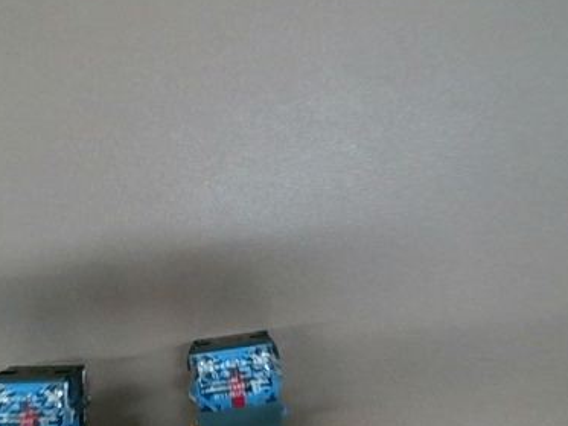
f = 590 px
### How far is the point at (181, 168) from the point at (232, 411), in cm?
Roughly 10.5cm in a straight line.

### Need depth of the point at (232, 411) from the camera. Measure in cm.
The depth is 23.1cm.

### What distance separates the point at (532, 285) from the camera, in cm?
Close to 26.8cm.

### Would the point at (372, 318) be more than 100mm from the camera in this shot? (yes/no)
Yes

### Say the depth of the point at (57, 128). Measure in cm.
Somewhere near 25.2cm.

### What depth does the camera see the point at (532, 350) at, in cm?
It's 26.7cm away.

